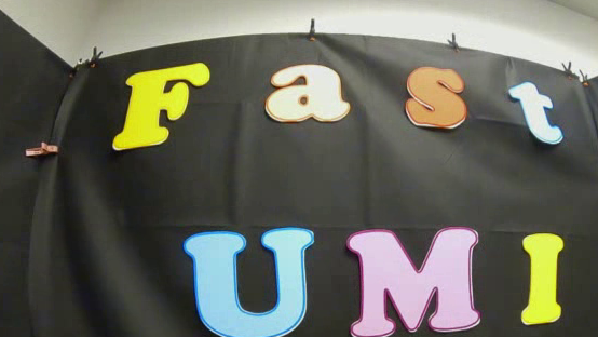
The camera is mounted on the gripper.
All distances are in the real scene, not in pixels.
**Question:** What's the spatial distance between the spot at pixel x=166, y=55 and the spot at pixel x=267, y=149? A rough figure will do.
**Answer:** 0.62 m.

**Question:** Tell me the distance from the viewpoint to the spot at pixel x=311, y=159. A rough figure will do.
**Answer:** 0.96 m.

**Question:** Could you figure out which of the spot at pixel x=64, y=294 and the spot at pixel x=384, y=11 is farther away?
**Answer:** The spot at pixel x=384, y=11.

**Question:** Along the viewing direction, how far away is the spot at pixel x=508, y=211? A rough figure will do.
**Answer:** 0.87 m.

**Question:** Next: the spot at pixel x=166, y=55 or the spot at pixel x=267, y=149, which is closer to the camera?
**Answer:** The spot at pixel x=267, y=149.

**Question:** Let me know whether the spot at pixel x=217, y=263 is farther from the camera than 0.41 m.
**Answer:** Yes.

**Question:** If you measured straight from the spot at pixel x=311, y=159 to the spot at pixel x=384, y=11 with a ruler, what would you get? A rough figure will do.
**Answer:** 0.84 m.

